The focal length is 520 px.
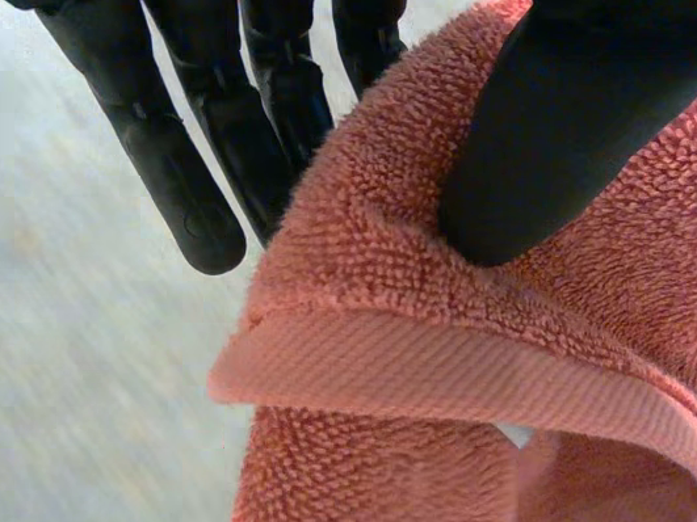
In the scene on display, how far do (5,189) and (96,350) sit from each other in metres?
0.18

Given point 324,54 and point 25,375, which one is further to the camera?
point 324,54

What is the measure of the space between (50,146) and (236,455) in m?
0.37

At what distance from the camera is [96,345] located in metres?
0.51

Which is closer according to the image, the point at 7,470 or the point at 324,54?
the point at 7,470

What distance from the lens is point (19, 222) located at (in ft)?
1.66

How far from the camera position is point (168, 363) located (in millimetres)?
529

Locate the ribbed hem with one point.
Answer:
(456,365)

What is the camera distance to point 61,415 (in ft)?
1.62

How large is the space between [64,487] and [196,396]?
14.3 centimetres

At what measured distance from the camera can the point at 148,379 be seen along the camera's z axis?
521mm

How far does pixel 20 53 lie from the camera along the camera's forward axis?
525mm

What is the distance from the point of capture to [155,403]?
0.52 metres

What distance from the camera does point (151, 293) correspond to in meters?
0.53

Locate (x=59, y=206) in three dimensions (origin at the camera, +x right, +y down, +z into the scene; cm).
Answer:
(-29.1, -5.5, 51.8)

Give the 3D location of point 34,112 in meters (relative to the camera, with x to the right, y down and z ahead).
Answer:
(-0.319, -0.152, 0.523)

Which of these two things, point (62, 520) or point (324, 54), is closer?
point (62, 520)

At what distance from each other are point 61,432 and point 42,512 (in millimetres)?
73
